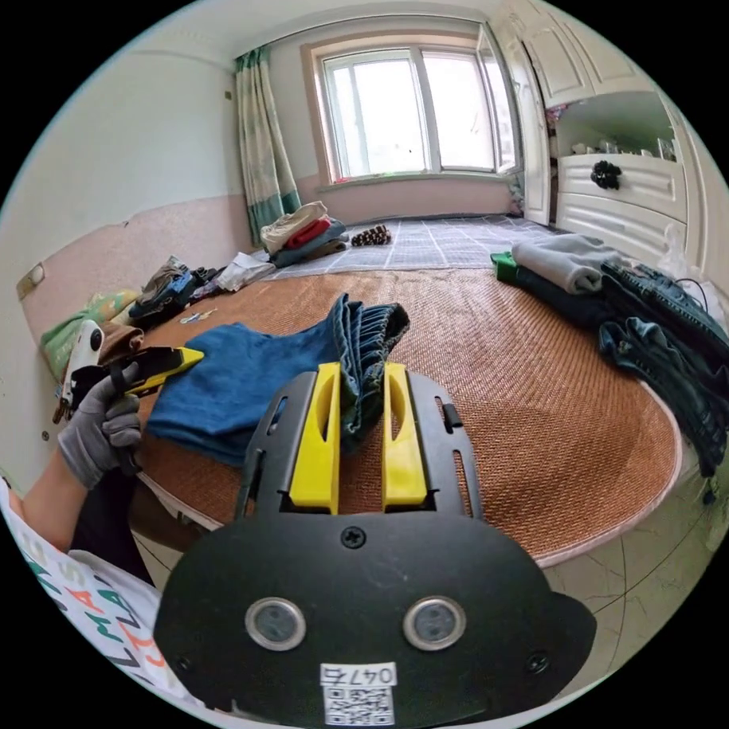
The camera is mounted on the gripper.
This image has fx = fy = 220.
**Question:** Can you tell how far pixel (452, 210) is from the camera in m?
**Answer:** 2.40 metres

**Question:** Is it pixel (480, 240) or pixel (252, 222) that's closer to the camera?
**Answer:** pixel (480, 240)

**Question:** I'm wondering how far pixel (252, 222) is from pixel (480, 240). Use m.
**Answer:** 2.82 metres

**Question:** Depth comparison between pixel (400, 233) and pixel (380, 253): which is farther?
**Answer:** pixel (400, 233)

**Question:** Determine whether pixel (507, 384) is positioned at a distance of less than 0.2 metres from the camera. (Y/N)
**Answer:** N

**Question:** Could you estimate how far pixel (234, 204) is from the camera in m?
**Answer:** 2.16 metres

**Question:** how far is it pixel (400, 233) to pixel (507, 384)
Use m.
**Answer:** 1.89 metres

